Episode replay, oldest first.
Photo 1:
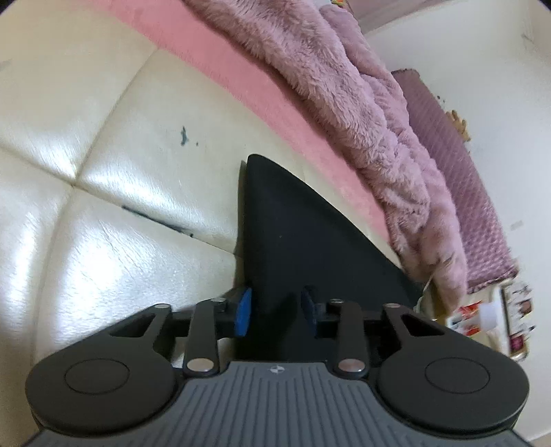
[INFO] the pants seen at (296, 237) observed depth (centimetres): 19.3
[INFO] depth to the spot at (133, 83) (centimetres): 13.6
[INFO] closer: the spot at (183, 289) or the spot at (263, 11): spot at (183, 289)
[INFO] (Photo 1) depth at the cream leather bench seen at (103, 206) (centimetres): 10.4
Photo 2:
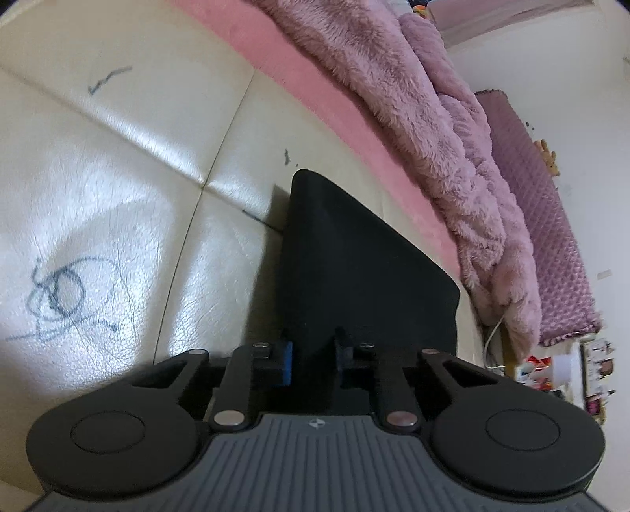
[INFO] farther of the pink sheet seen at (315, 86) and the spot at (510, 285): spot at (510, 285)
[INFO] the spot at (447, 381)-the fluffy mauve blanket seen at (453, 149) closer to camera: spot at (447, 381)
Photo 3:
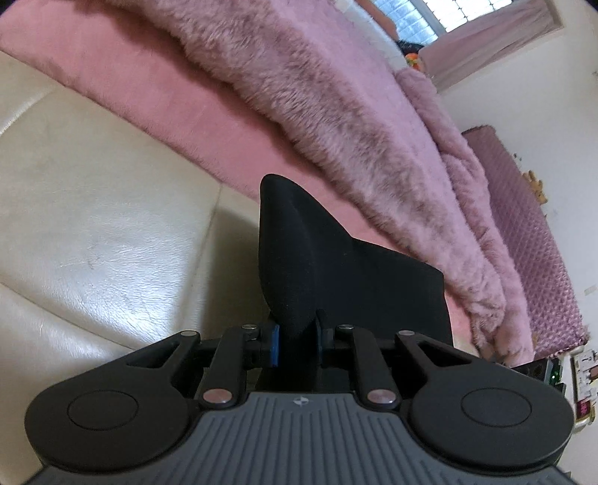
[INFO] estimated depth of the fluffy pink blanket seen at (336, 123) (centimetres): 28.2
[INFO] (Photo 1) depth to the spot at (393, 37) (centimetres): 155.7
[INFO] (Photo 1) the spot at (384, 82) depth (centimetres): 104.4
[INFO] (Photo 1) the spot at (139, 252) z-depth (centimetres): 11.5
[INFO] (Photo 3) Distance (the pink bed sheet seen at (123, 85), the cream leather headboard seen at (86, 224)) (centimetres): 14.6
